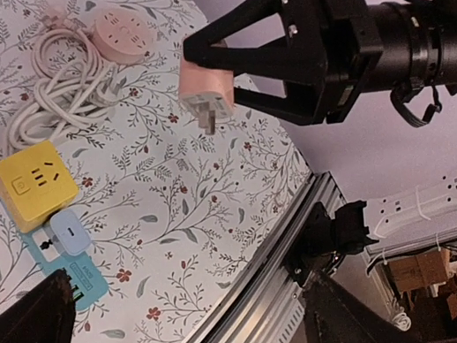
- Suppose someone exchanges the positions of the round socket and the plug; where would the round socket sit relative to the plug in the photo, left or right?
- right
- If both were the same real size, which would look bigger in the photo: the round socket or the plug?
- the plug
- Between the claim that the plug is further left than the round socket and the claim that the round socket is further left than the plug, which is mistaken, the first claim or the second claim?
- the first claim
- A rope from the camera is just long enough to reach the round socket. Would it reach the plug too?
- yes
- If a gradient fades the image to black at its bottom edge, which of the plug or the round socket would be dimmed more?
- the plug
